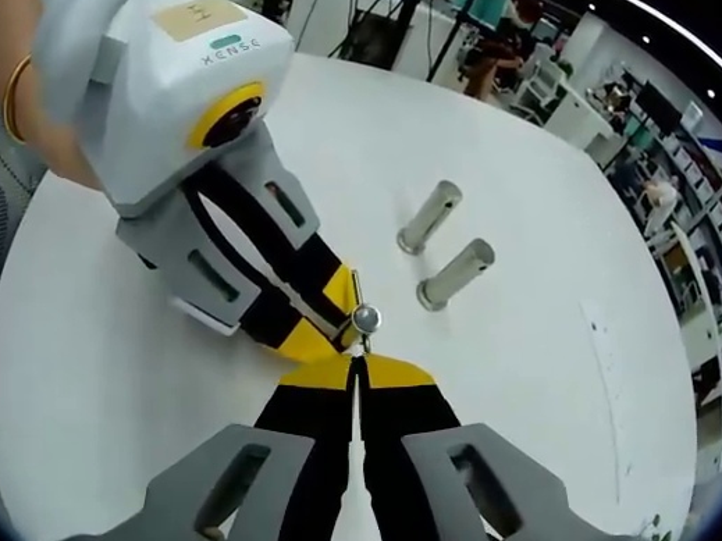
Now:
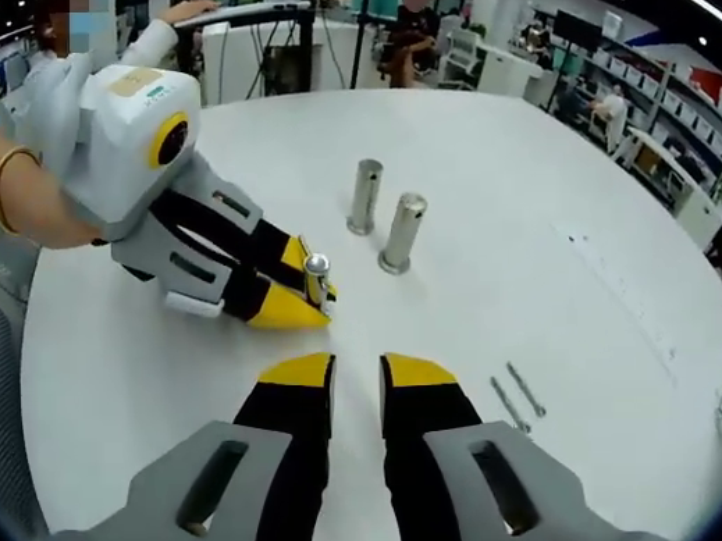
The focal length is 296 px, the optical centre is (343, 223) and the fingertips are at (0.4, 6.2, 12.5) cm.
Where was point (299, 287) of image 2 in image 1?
[334, 324]
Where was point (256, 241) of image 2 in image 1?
[301, 257]
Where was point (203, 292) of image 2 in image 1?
[218, 310]
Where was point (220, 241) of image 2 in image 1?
[259, 243]
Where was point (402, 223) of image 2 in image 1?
[461, 267]
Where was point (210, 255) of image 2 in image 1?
[240, 265]
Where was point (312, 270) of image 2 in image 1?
[359, 325]
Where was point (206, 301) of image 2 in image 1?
[219, 320]
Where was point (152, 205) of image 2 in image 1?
[185, 181]
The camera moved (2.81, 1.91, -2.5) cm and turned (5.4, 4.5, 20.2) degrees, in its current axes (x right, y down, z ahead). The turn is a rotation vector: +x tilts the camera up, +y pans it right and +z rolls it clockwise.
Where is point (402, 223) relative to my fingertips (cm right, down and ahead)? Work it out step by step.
In image 1: (461, 267)
Lens distortion: too large to triangulate
Depth ~ 20.3 cm
Right of the camera = (x - centre x) * depth / focal length = (402 - 343) * 20.3 / 296 = 4.0 cm
Down from the camera = (y - centre y) * depth / focal length = (223 - 223) * 20.3 / 296 = 0.0 cm
From the fingertips = (right, down, depth) - fingertips = (4.0, 0.0, 20.3) - (0.4, 6.2, 12.5) = (3.6, -6.2, 7.8) cm
Between the fingers? no
